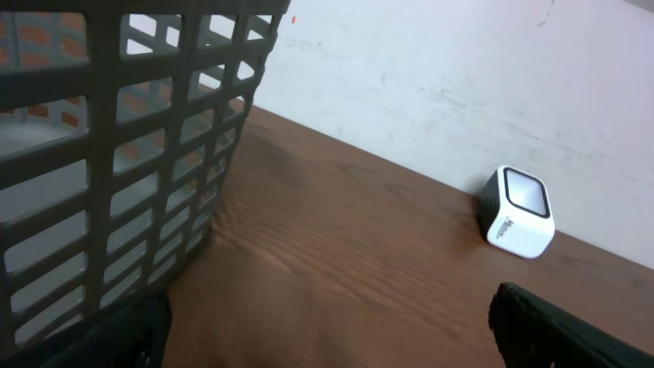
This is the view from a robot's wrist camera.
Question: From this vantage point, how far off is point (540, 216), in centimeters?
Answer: 48.1 centimeters

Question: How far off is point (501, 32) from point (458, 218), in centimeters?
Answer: 29.5 centimeters

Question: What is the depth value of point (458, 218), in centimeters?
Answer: 53.3 centimeters

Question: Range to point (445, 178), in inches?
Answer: 24.6 inches

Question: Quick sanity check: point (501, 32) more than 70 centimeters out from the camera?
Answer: No

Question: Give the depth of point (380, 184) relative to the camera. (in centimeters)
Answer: 53.9 centimeters

